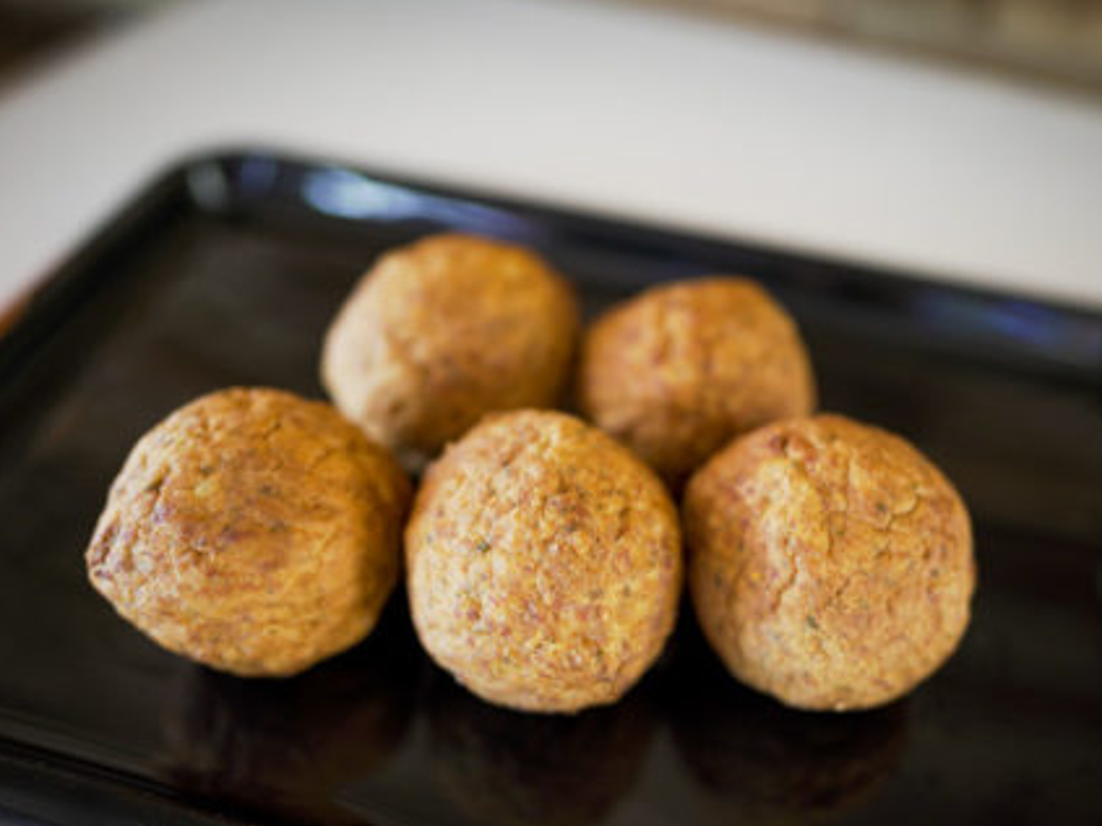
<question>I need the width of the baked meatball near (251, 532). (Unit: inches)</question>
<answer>about 2.3 inches</answer>
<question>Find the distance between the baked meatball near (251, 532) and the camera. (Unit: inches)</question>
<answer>about 11.4 inches</answer>
